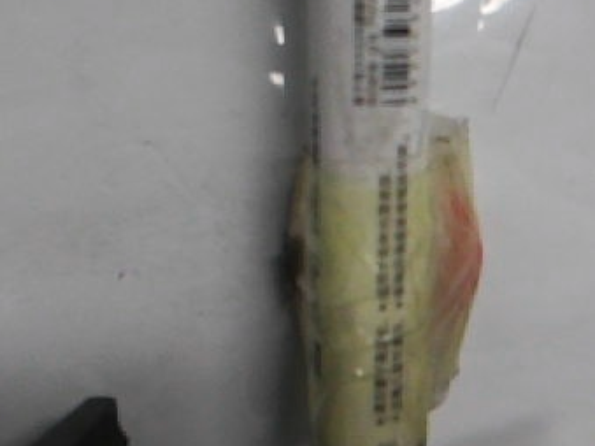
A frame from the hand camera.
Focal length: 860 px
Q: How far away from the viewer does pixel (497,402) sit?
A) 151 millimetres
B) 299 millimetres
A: A) 151 millimetres
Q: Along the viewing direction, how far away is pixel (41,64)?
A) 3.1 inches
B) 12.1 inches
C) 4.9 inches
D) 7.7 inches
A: C) 4.9 inches
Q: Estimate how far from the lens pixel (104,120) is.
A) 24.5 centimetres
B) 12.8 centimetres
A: B) 12.8 centimetres
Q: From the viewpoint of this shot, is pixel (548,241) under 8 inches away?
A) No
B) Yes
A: B) Yes
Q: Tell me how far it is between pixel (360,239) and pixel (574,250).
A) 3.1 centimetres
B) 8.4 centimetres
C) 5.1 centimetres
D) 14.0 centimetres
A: C) 5.1 centimetres
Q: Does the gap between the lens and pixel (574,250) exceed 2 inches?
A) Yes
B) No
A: A) Yes
